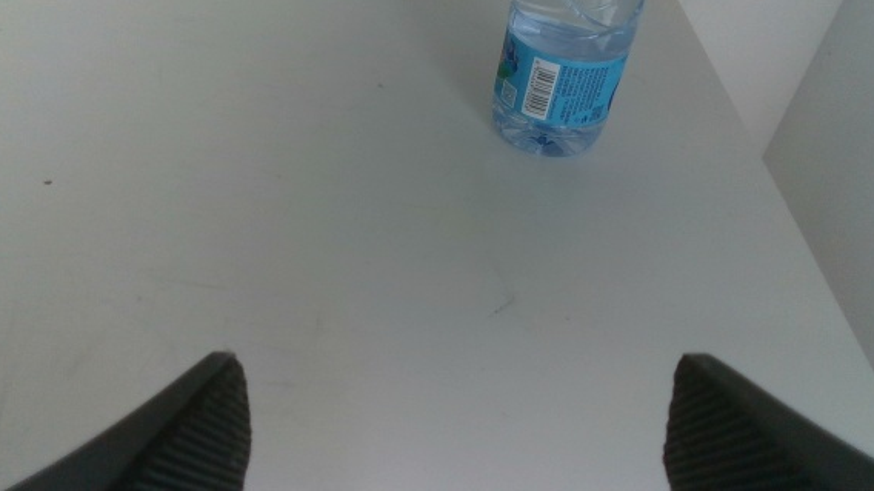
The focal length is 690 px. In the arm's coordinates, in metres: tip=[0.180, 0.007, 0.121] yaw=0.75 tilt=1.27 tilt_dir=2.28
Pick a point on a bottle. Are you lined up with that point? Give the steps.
Bottle: at (577, 0)
Spot straight below the gripper: below the image
Error right in the image: about 0.069 m
Error up in the image: about 0.254 m
Image right, in the arm's axes = (cos(yaw), sin(yaw)) = (cos(0.75), sin(0.75)) = (0.732, 0.682)
Image up, in the arm's axes = (-sin(yaw), cos(yaw)) = (-0.682, 0.732)
Move = error right * image right + error up * image up = 0.069 * (0.732, 0.682) + 0.254 * (-0.682, 0.732) = (-0.123, 0.233) m
New position = tip + move = (0.180, 0.007) + (-0.123, 0.233) = (0.057, 0.240) m
Distance to move = sqrt((-0.123)^2 + 0.233^2) = 0.263 m
Lined up (within 0.02 m)? 0.263 >= 0.02, so no
